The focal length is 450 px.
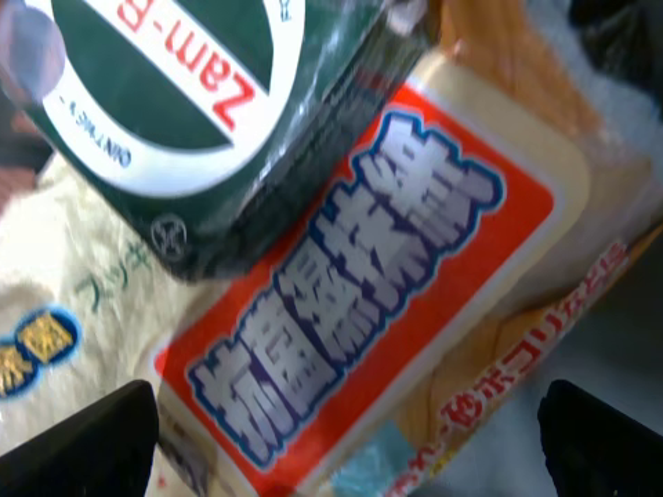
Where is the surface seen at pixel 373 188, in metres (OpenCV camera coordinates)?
(0.008, -0.011, 0.082)

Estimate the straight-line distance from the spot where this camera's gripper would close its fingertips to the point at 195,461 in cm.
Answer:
3.3

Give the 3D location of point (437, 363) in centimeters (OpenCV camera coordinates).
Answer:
(1.9, 2.1, 8.0)

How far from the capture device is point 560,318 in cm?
7.9

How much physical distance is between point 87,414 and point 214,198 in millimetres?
43

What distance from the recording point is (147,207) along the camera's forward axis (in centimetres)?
8.2

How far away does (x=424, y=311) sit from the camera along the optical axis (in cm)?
8.0

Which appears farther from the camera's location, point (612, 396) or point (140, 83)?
point (612, 396)

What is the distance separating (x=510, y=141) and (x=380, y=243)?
0.092ft

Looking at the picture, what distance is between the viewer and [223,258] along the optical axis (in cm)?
8.6

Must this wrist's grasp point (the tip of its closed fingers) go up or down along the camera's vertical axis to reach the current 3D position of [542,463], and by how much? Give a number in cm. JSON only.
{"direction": "down", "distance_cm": 2.3}

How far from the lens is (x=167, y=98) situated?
0.079 meters

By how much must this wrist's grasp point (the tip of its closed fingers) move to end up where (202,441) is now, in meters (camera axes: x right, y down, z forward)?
(-0.029, 0.007, 0.001)

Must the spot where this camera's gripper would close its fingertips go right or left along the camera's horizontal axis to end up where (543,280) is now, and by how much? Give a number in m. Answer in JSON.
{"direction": "right", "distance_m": 0.035}

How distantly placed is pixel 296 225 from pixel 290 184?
0.010m

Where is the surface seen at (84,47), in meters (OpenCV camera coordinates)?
(-0.044, -0.036, 0.080)

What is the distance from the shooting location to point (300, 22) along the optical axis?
0.073 m

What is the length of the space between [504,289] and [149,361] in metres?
0.077

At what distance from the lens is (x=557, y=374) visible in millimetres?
114

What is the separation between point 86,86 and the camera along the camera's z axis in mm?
81

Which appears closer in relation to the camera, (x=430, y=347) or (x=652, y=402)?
(x=430, y=347)

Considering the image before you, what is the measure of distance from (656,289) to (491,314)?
0.061m

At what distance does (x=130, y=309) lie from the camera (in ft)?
0.330

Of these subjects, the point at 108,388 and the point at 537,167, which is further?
the point at 108,388

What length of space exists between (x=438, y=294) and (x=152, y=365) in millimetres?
65
